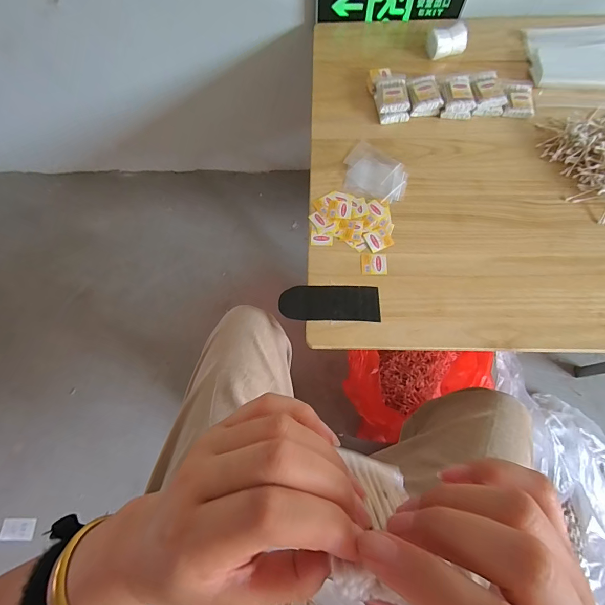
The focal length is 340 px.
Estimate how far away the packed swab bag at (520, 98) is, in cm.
69.1
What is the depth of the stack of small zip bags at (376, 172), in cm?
65.8
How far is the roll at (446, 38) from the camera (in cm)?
73.3
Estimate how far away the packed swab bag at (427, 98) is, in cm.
69.4
